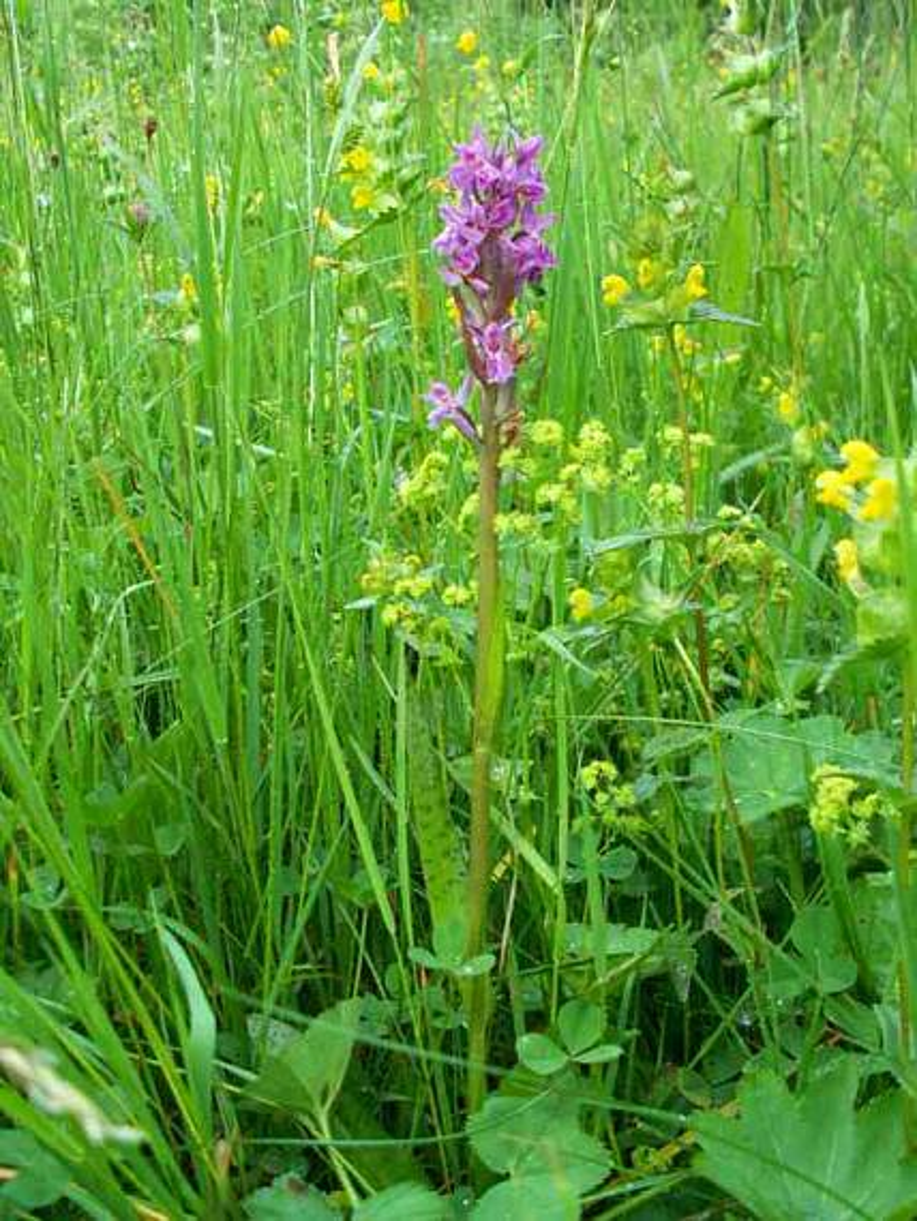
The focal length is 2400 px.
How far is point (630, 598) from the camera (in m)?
0.70
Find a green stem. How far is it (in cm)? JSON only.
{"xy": [485, 731], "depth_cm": 65.0}
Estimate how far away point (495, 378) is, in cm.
64.9
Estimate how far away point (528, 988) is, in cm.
71.0
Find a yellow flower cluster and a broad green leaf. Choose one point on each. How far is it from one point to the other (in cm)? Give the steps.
Yellow flower cluster: pixel (845, 806), depth ≈ 65.0 cm
Broad green leaf: pixel (196, 1029), depth ≈ 63.0 cm
Gap in the image plane ≈ 18.3 cm
Depth gap = 65.0 − 63.0 = 2.0 cm
Distance = √(gap in the image plane² + depth gap²) = √(18.3² + 2.0²) = 18.4 cm
